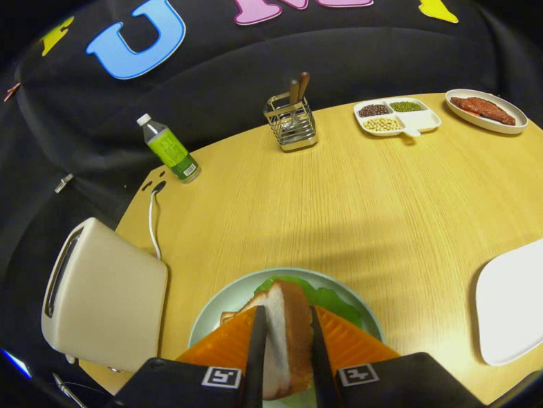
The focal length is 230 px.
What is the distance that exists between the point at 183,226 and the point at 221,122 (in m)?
0.39

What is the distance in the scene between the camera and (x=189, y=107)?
1.885 feet

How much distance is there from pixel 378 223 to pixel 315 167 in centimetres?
16.7

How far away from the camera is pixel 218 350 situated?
0.272 feet

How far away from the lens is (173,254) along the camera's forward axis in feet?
1.18

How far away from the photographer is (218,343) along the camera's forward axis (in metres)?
0.09

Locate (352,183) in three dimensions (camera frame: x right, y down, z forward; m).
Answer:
(0.117, -0.036, 0.314)

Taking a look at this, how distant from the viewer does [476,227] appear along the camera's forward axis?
0.18 metres

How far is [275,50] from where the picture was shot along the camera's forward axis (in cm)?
43.8

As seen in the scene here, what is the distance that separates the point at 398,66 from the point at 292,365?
2.291 feet

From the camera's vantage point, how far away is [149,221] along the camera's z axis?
0.45 meters

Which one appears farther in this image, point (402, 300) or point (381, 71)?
point (381, 71)

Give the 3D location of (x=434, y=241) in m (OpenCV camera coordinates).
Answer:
(0.174, 0.043, 0.195)

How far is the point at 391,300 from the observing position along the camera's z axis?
0.17 m

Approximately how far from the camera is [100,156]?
26.92 inches

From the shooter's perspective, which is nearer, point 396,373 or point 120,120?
point 396,373

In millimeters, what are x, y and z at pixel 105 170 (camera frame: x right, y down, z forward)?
(-672, -168, 729)

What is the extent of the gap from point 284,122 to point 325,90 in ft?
0.76

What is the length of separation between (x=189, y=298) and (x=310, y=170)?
294 millimetres

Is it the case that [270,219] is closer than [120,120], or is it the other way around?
[270,219]

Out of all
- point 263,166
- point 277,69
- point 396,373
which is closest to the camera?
point 396,373

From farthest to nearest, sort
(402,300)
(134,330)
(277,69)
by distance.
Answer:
(277,69) → (134,330) → (402,300)

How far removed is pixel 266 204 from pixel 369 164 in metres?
0.18
